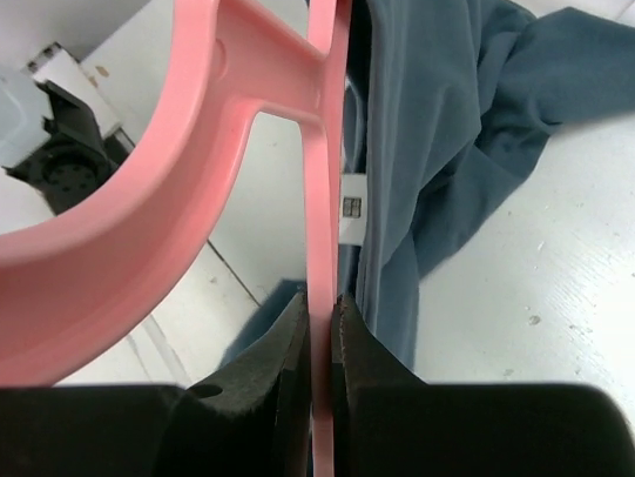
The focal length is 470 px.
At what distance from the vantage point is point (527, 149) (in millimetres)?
393

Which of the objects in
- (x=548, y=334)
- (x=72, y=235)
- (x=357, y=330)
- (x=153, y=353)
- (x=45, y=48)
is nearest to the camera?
(x=72, y=235)

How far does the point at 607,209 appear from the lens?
36.7 cm

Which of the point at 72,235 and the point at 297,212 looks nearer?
the point at 72,235

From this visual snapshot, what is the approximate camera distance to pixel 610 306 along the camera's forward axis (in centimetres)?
34.2

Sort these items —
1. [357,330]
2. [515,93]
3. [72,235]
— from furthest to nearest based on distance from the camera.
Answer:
[515,93] > [357,330] > [72,235]

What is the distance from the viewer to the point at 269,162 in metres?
0.487

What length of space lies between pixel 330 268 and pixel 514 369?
0.287m

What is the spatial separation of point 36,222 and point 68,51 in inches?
11.49

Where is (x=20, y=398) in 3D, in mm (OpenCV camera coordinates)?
(-21, 12, 34)

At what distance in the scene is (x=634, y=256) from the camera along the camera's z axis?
0.349m

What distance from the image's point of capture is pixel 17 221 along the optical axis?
57.2cm

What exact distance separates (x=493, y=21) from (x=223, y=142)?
1.356 ft

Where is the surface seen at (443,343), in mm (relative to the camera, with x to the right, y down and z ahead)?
(102, 85, 372)

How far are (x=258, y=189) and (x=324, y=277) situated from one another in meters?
0.368

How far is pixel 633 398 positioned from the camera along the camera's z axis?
31.8 cm

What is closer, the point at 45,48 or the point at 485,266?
the point at 485,266

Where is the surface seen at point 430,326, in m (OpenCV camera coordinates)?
(0.094, 0.072, 0.380)

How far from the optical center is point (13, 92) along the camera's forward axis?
357mm

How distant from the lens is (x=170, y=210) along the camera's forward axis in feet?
0.263

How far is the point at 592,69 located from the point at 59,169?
17.69 inches

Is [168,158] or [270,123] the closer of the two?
[168,158]
